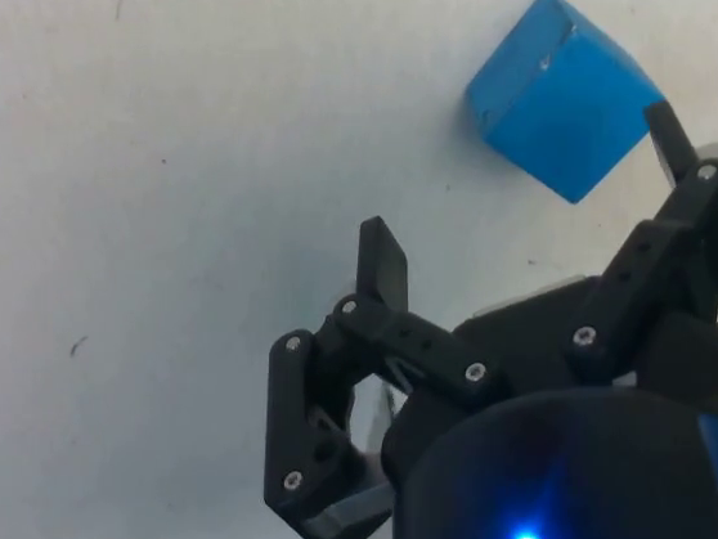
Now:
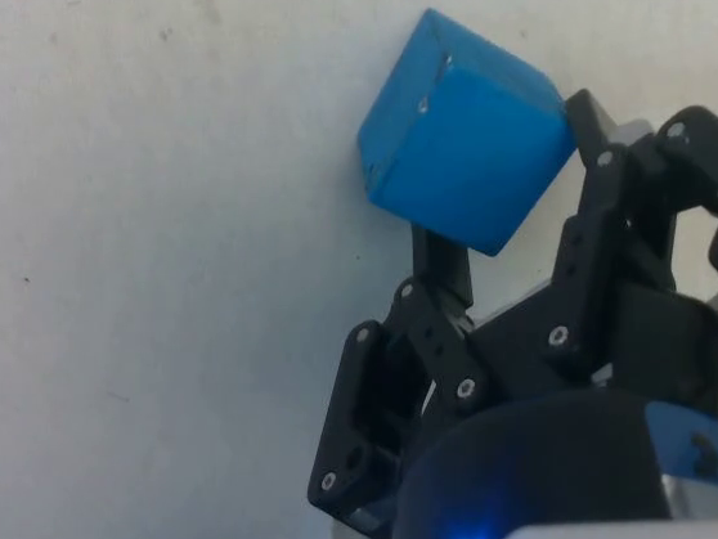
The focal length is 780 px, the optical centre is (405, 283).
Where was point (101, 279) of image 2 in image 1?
[226, 171]
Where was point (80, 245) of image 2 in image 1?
[217, 137]
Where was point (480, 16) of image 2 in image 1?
out of view
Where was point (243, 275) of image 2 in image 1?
[347, 188]
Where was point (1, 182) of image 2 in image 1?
[167, 68]
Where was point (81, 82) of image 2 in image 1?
out of view
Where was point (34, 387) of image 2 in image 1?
[143, 261]
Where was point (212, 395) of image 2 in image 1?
[293, 294]
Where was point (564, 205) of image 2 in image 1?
[632, 170]
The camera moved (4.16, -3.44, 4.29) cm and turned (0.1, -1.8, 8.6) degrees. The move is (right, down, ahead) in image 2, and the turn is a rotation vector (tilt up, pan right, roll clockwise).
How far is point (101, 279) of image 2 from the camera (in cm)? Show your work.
Match in image 1: (226, 171)
Lens distortion: small
Corrected for the turn = (226, 171) rotated by (-0.1, 1.8, -8.6) degrees = (237, 199)
Parallax in x = 237 - 101 = 136 px
Pixels from centre = 237 - 405 = -168 px
Depth = (focal length * move right - pixels from centre * move ahead) / parallax = (780 * 4.16 - (-168) * 4.29) / 136 = (3244.8 - (-720.72)) / 136 = 3965.52 / 136 = 29.2 cm
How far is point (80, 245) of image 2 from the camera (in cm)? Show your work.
Match in image 1: (217, 137)
Lens distortion: small
Corrected for the turn = (217, 137) rotated by (-0.1, 1.8, -8.6) degrees = (223, 167)
Parallax in x = 223 - 80 = 143 px
Pixels from centre = 223 - 405 = -182 px
Depth = (focal length * move right - pixels from centre * move ahead) / parallax = (780 * 4.16 - (-182) * 4.29) / 143 = (3244.8 - (-780.78)) / 143 = 4025.58 / 143 = 28.2 cm
